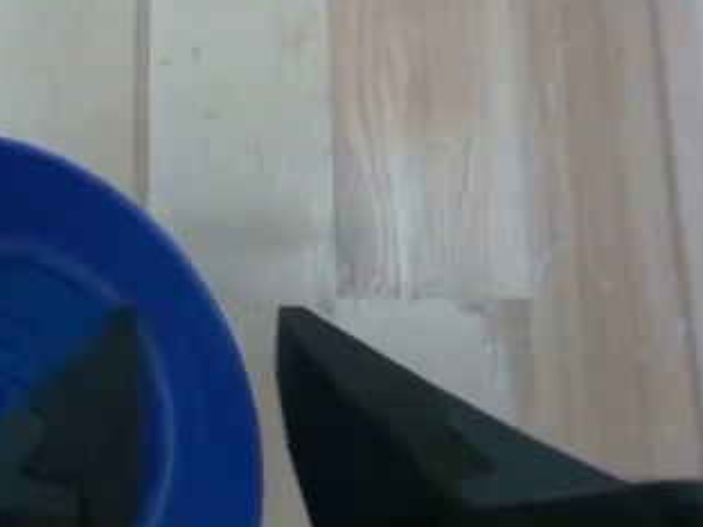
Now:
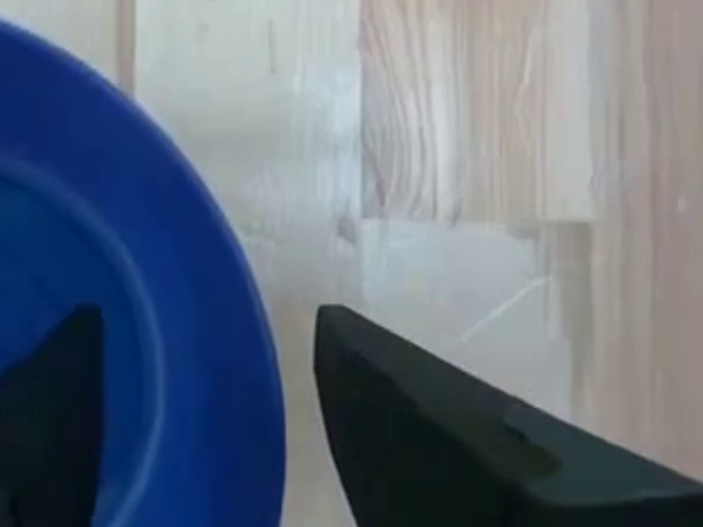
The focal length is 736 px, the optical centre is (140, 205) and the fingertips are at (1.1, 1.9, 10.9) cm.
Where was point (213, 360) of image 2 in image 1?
[210, 413]
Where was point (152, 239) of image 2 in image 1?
[160, 315]
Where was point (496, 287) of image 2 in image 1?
[452, 353]
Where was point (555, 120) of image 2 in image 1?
[495, 215]
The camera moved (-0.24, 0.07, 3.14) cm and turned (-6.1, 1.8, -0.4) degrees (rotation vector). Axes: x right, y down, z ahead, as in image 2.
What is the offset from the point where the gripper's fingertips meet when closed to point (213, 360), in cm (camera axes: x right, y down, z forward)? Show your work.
Same point in image 1: (210, 413)
Lens distortion: small
Corrected for the turn = (210, 413) rotated by (6.1, -1.8, 0.4) degrees = (184, 331)
Parallax in x = 184 − 213 = -29 px
Pixels from centre = 184 − 140 = 44 px
Depth = (focal length × move right − pixels from centre × move ahead) ÷ parallax = (736 × (-0.24) − 44 × 3.14) ÷ (-29) = (-176.64 − 138.16) ÷ (-29) = -314.8 ÷ (-29) = 10.9 cm
Right of the camera = (x − centre x) × depth ÷ focal length = (213 − 140) × 10.9 ÷ 736 = 1.1 cm
Down from the camera = (y − centre y) × depth ÷ focal length = (360 − 205) × 10.9 ÷ 736 = 2.3 cm
From the fingertips = (right, down, depth) − fingertips = (1.1, 2.3, 10.9) − (1.1, 1.9, 10.9) = (0.0, 0.4, 0.0) cm
If I closed now, would that point be between the fingertips? yes
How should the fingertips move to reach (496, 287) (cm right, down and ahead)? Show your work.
Same point in image 1: (452, 353)
Lens distortion: small
Corrected for the turn = (452, 353) rotated by (6.1, -1.8, 0.4) degrees = (420, 274)
Parallax in x = 420 − 496 = -76 px
Pixels from centre = 420 − 140 = 280 px
Depth = (focal length × move right − pixels from centre × move ahead) ÷ parallax = (736 × (-0.24) − 280 × 3.14) ÷ (-76) = (-176.64 − 879.2) ÷ (-76) = -1055.84 ÷ (-76) = 13.9 cm
Right of the camera = (x − centre x) × depth ÷ focal length = (496 − 140) × 13.9 ÷ 736 = 6.7 cm
Down from the camera = (y − centre y) × depth ÷ focal length = (287 − 205) × 13.9 ÷ 736 = 1.5 cm
From the fingertips = (right, down, depth) − fingertips = (6.7, 1.5, 13.9) − (1.1, 1.9, 10.9) = (5.6, -0.4, 3.0) cm
If I closed now, would that point be between the fingertips? no
